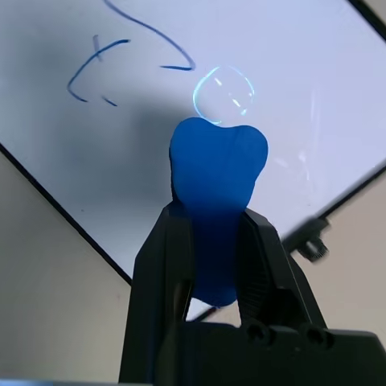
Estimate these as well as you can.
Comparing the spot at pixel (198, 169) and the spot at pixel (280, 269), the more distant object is the spot at pixel (198, 169).
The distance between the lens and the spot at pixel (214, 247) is 12 centimetres.
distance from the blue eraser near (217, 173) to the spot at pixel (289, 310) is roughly 5 centimetres
